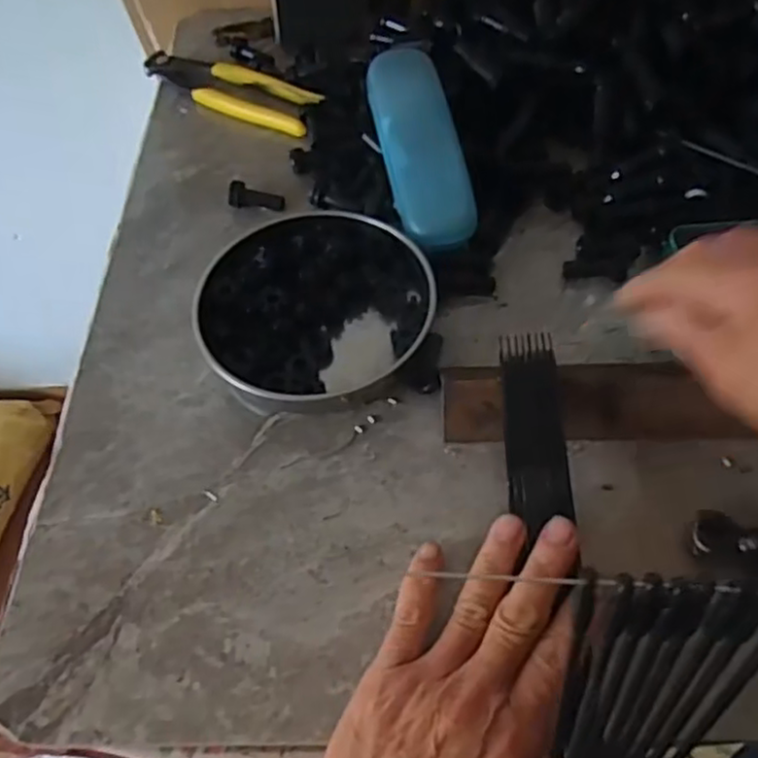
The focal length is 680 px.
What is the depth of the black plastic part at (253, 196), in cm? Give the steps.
Edges: (228, 193), (284, 198)
Actual size across the view ≈ 3.9 cm
Apparent size = √((284 − 228)² + (198 − 193)²) = 56 px
Depth = focal length × actual size ÷ apparent size = 680 × 3.9 ÷ 56 = 47.4 cm
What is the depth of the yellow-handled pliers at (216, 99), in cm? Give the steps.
Edges: (146, 71), (305, 124)
Actual size across the view ≈ 13.7 cm
Apparent size = √((305 − 146)² + (124 − 71)²) = 168 px
Depth = focal length × actual size ÷ apparent size = 680 × 13.7 ÷ 168 = 55.5 cm
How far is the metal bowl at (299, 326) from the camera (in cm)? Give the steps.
Edges: (192, 313), (435, 313)
Actual size across the view ≈ 14.6 cm
Apparent size = 435 − 192 = 243 px
Depth = focal length × actual size ÷ apparent size = 680 × 14.6 ÷ 243 = 40.9 cm
